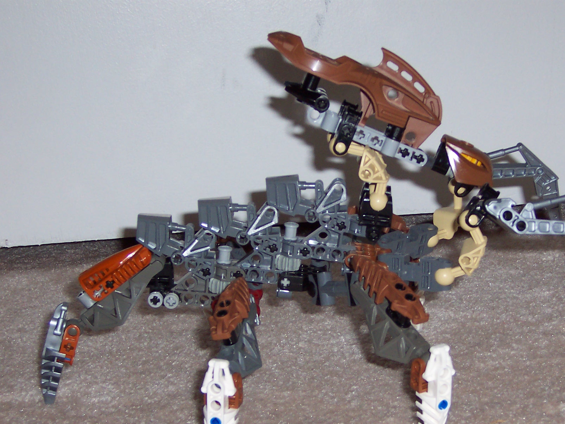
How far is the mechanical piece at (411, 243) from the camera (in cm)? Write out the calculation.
Endpoints: (377, 243), (437, 227)
Physical size ≈ 3.2 cm
Apparent size = sqrt((437 - 377)^2 + (243 - 227)^2) = 62 px
Focal length ≈ 1710 px
Depth = focal length * physical size / apparent size = 1710 * 3.2 / 62 = 88.3 cm
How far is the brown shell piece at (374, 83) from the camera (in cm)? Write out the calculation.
Endpoints: (280, 31), (418, 146)
Physical size ≈ 8.9 cm
Apparent size = sqrt((418 - 280)^2 + (146 - 31)^2) = 180 px
Depth = focal length * physical size / apparent size = 1710 * 8.9 / 180 = 84.5 cm
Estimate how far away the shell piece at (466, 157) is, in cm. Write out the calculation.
Endpoints: (443, 135), (490, 183)
Physical size ≈ 3.4 cm
Apparent size = sqrt((490 - 443)^2 + (183 - 135)^2) = 67 px
Depth = focal length * physical size / apparent size = 1710 * 3.4 / 67 = 86.8 cm
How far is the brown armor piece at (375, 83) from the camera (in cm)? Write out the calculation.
Endpoints: (277, 32), (417, 148)
Physical size ≈ 9.0 cm
Apparent size = sqrt((417 - 277)^2 + (148 - 32)^2) = 182 px
Depth = focal length * physical size / apparent size = 1710 * 9.0 / 182 = 84.6 cm
